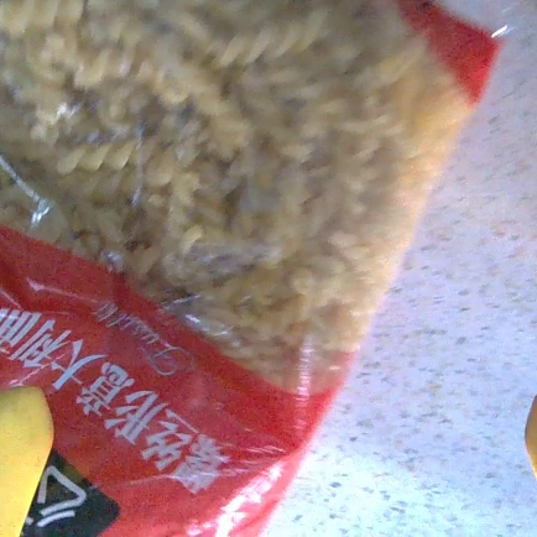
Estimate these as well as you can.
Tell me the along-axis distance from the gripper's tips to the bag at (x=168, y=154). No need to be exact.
42 mm
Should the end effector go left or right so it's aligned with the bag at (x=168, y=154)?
left
